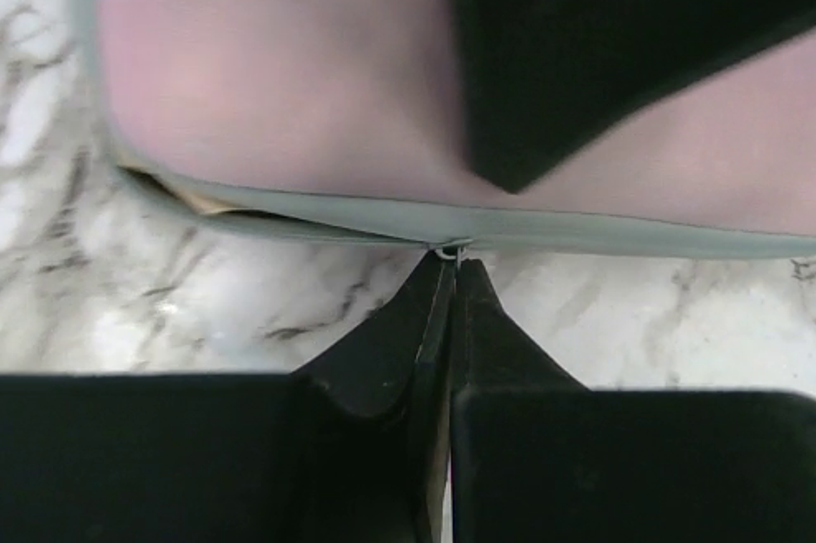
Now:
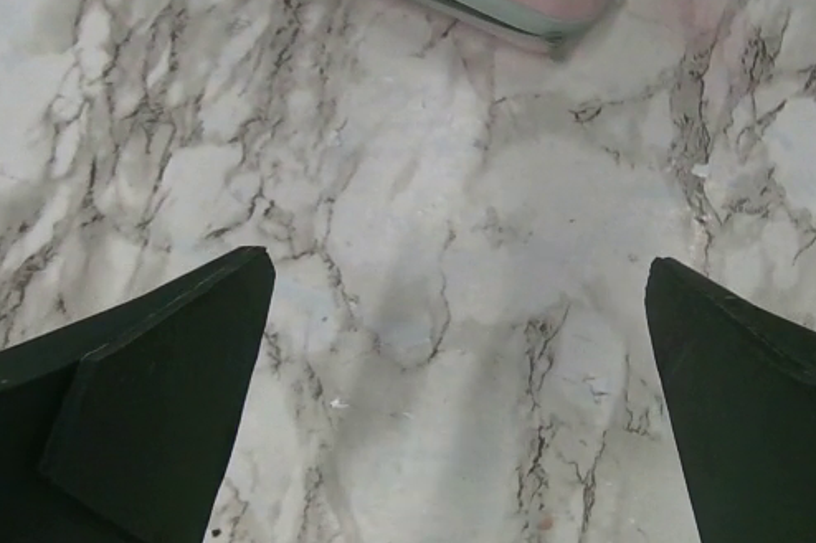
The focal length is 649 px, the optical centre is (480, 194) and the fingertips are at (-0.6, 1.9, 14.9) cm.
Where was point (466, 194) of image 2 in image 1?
[647, 348]
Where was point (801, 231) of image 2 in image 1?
out of view
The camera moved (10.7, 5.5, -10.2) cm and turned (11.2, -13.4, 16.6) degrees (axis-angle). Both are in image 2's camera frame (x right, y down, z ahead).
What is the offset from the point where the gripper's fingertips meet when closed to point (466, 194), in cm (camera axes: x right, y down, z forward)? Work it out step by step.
Same point in image 1: (647, 348)
Lens distortion: small
Corrected for the turn = (647, 348) rotated by (-11.2, 13.4, -16.6) degrees = (905, 424)
Parallax in x = 905 - 466 = 439 px
Pixels from centre = 905 - 480 = 425 px
Depth = (focal length × move right - pixels from centre × move ahead) / parallax = (649 × 10.7 - 425 × (-10.2)) / 439 = (6944.3 - (-4335)) / 439 = 11279.3 / 439 = 25.7 cm
Right of the camera = (x - centre x) × depth / focal length = (466 - 480) × 25.7 / 649 = -0.6 cm
Down from the camera = (y - centre y) × depth / focal length = (194 - 194) × 25.7 / 649 = 0.0 cm
From the fingertips = (right, down, depth) - fingertips = (-0.6, 0.0, 25.7) - (-0.6, 1.9, 14.9) = (0.0, -1.9, 10.8) cm
Is that point where the fingertips would close? no
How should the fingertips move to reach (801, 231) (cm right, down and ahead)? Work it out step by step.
Same point in image 1: out of view, so can't triangulate
Depth ≈ 25.1 cm
Right of the camera ≈ 12.6 cm
Down from the camera ≈ 1.5 cm
From the fingertips = (right, down, depth) - fingertips = (12.6, 1.5, 25.1) - (-0.6, 1.9, 14.9) = (13.2, -0.4, 10.2) cm
Is that point where the fingertips would close? no
